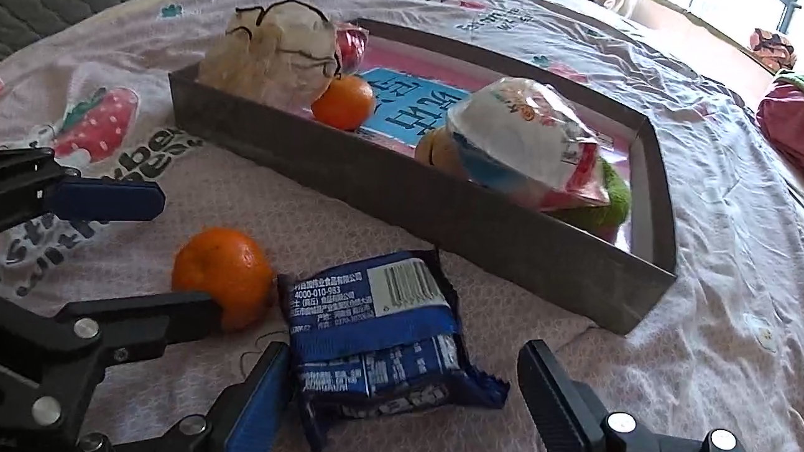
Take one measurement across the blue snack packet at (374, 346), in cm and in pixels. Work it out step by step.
Physical size ≈ 5.0 cm
Endpoints: (293, 367), (459, 325)
Size in the image = √((459 - 293)² + (367 - 325)²) = 171 px
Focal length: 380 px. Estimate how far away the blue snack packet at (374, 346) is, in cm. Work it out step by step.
Distance from the camera = focal length × physical size / size in the image = 380 × 5.0 / 171 = 11.1 cm
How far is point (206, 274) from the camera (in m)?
0.118
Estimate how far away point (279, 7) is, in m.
0.183
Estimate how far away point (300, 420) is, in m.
0.109
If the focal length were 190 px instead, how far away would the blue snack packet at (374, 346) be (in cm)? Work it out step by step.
Distance from the camera = focal length × physical size / size in the image = 190 × 5.0 / 171 = 5.6 cm
